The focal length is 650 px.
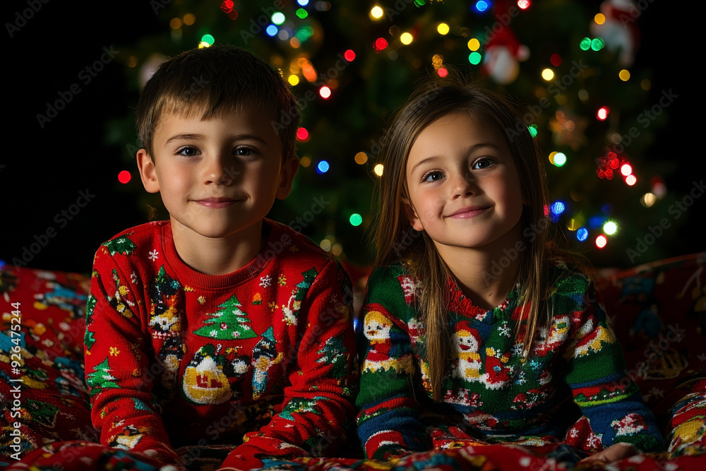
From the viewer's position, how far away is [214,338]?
117 centimetres

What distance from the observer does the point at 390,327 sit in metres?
1.19

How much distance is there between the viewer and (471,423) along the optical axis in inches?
48.0

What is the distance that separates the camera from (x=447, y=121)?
1.14 m

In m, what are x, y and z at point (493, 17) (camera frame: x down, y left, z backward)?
(-0.70, -0.45, -2.06)

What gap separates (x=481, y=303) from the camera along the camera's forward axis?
121 centimetres

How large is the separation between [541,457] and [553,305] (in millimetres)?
392

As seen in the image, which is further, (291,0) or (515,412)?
(291,0)

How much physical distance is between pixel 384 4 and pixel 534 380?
4.24 feet

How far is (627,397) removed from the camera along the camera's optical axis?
1133mm

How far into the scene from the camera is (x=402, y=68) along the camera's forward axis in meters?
1.92

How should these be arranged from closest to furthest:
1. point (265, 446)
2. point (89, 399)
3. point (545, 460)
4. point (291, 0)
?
point (545, 460)
point (265, 446)
point (89, 399)
point (291, 0)

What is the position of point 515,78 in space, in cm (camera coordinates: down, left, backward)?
(-50, -51, -204)

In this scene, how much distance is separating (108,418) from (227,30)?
4.24 ft

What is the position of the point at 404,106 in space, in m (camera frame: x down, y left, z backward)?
(-0.25, -0.10, -1.25)

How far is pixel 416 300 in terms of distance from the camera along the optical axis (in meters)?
1.20

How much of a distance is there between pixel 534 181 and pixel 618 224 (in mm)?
1242

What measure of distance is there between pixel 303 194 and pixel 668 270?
1.05m

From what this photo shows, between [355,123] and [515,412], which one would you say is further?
[355,123]

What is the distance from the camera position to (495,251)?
1.19 metres

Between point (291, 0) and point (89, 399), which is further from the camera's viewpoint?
point (291, 0)

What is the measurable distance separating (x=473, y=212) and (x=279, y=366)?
1.49ft

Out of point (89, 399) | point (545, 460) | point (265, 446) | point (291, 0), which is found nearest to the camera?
point (545, 460)
